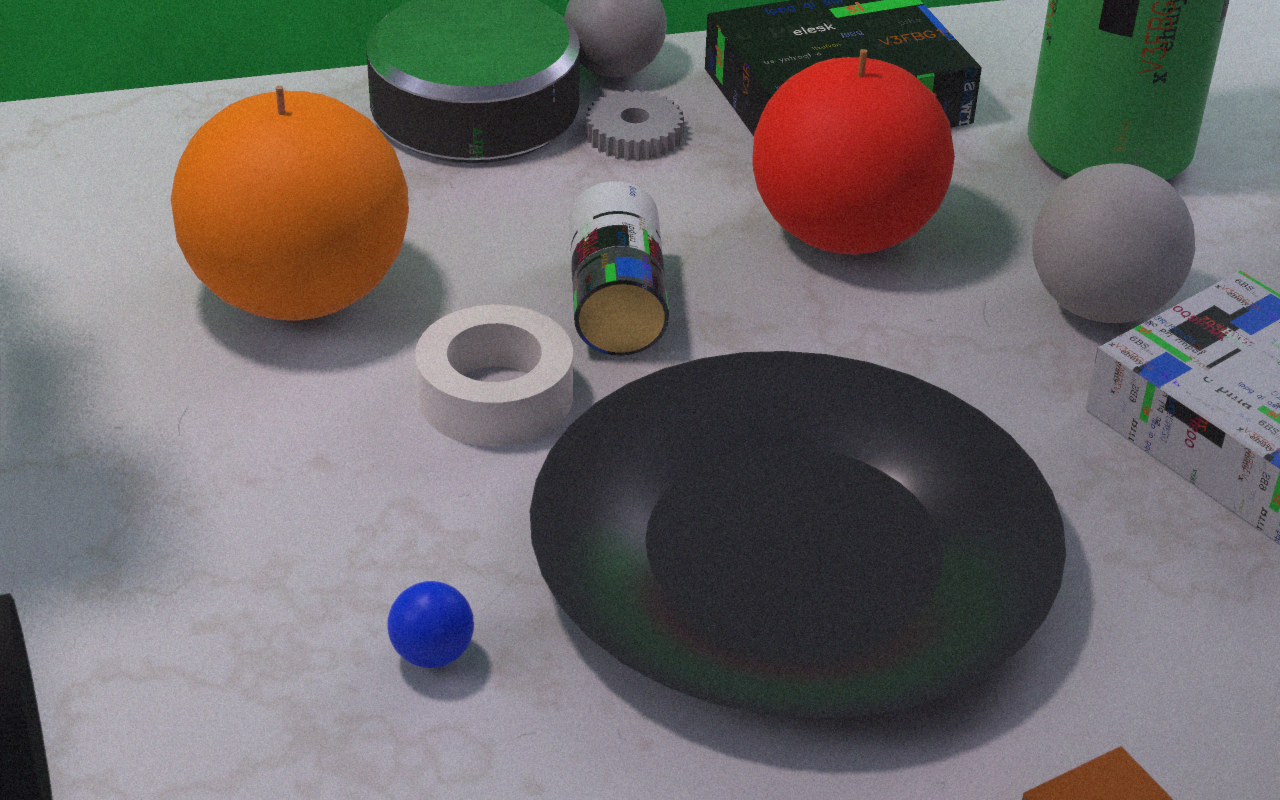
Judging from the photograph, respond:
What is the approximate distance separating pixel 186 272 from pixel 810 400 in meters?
0.237

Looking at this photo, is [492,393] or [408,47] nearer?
[492,393]

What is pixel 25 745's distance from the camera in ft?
1.347

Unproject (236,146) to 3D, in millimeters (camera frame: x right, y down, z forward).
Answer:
(-135, -85, 706)

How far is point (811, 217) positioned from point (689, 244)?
56 millimetres

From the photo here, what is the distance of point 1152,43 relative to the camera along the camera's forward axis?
2.556ft

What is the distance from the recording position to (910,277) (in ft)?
2.557

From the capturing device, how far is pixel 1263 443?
667 millimetres

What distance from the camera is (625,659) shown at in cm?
60.6

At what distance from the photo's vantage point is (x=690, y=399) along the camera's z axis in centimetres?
70.2

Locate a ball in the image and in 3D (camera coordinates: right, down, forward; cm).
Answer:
(430, 624), at (-6.0, 6.5, 60.7)

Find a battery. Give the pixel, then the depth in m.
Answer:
(617,269), 0.723 m

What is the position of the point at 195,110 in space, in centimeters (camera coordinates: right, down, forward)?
(-18.1, -11.8, 85.6)

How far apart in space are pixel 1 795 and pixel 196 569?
9.57 inches

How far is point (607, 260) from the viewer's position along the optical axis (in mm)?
728

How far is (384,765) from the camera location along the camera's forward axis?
1.949 feet

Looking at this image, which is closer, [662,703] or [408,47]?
[662,703]

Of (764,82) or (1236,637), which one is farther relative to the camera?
(764,82)

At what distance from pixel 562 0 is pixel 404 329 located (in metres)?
0.502
